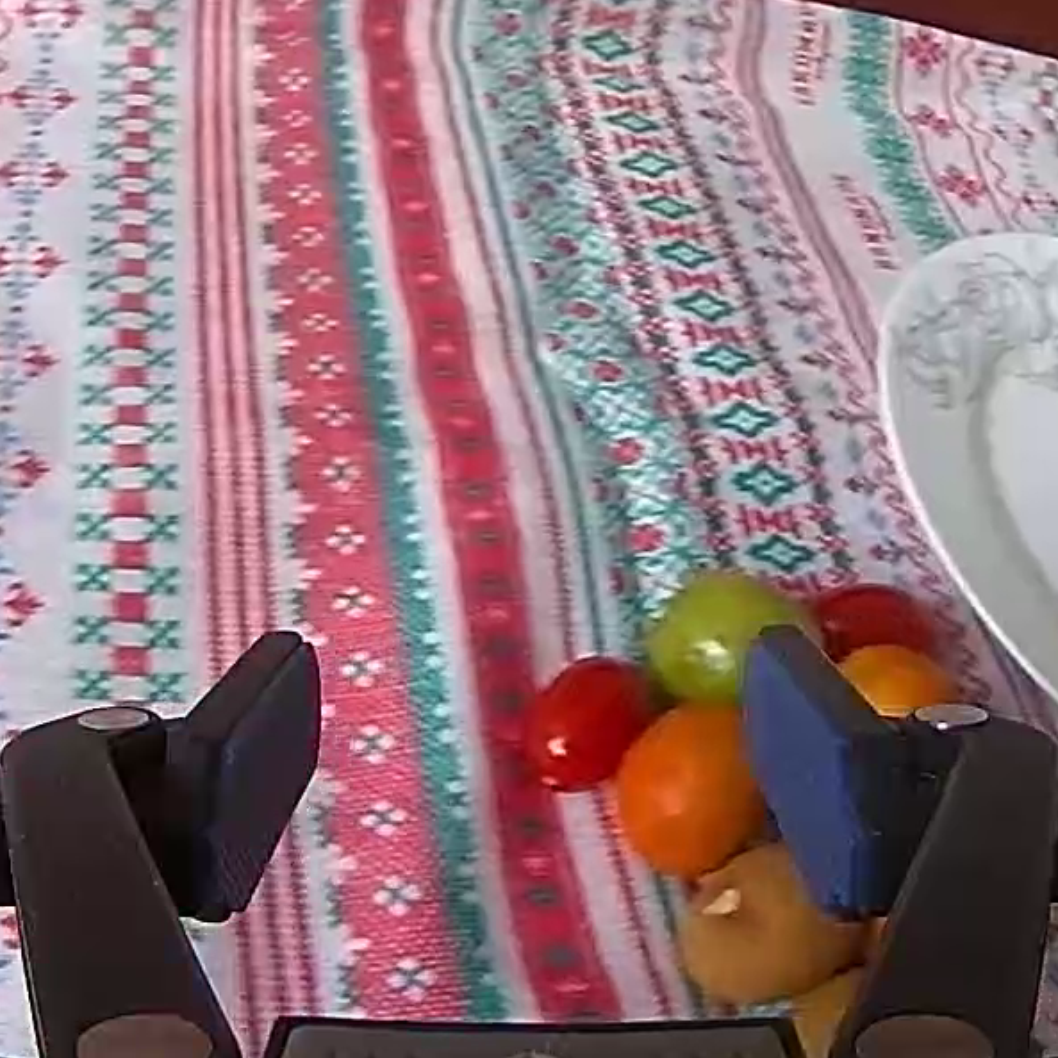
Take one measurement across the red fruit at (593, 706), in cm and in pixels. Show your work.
Actual span ≈ 2.6 cm
Opposite edges: (540, 782), (625, 663)
Apparent span = sqrt((625 - 540)^2 + (782 - 663)^2) = 146 px
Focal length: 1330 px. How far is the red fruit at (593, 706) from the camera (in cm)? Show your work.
Depth = focal length * actual span / apparent span = 1330 * 2.6 / 146 = 23.7 cm
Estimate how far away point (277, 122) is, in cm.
33.8
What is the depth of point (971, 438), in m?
0.32
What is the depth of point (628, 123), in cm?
37.7
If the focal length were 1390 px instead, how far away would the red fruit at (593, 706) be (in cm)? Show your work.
Depth = focal length * actual span / apparent span = 1390 * 2.6 / 146 = 24.8 cm
